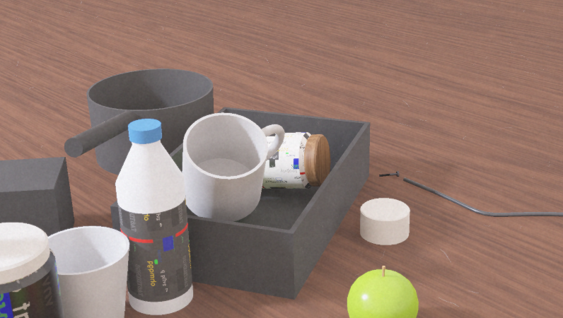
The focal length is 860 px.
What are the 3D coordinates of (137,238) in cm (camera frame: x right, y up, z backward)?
(-13.5, -7.5, -80.3)

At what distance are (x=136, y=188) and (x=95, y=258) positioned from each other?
0.100 m

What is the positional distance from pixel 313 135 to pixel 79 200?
0.304 metres

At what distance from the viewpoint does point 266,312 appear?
0.834m

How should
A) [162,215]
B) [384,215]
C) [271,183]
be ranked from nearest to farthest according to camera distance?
[162,215] → [384,215] → [271,183]

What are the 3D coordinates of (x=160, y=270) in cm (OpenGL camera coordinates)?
(-11.5, -10.6, -81.5)

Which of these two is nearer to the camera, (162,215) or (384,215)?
(162,215)

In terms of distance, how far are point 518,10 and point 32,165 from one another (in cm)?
123.3

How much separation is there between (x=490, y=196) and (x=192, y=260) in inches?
15.40

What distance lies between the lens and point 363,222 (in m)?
0.953

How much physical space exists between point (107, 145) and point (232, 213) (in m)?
0.292

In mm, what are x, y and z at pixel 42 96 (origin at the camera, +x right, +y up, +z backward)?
(-398, 104, -1422)

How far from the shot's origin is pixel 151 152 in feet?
2.576

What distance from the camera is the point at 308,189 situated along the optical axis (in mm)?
1073

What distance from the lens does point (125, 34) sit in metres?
1.756

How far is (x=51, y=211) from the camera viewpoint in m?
0.915

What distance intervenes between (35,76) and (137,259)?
0.804 meters

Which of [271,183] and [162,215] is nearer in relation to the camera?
[162,215]

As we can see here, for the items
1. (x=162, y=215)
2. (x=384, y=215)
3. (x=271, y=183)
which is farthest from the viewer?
(x=271, y=183)

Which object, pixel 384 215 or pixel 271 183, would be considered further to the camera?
pixel 271 183

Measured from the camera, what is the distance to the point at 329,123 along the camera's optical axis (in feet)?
3.585

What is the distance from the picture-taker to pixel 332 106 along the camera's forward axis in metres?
1.346

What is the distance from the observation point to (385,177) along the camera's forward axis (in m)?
1.105
